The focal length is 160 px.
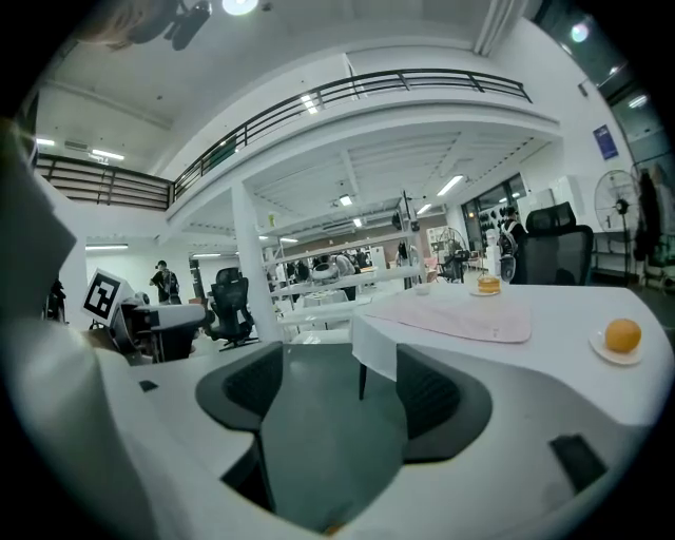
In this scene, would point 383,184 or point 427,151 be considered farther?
point 383,184

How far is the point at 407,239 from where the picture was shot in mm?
2002

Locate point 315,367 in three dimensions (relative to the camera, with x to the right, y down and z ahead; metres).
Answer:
(-0.226, 1.054, 1.439)

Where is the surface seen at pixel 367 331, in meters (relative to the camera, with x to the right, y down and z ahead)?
(0.130, 0.298, 0.660)

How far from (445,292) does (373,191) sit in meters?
3.605

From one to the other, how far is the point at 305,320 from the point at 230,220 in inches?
130.54

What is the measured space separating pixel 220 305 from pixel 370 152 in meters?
3.039

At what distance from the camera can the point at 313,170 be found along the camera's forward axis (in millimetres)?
2523

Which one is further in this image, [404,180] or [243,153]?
[404,180]

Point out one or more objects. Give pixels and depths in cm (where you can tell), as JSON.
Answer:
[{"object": "worktop", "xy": [547, 311]}, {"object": "plate", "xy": [615, 358]}, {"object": "towel", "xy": [455, 317], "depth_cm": 48.2}]

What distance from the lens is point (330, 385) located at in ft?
3.754

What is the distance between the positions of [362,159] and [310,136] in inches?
43.40

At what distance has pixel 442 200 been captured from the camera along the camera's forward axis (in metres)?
4.018

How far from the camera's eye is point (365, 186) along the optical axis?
345.6 centimetres

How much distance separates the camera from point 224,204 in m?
2.445

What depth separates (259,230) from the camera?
205.4 centimetres

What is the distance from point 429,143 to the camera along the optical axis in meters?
2.063

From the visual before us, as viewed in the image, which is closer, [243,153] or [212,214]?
[243,153]
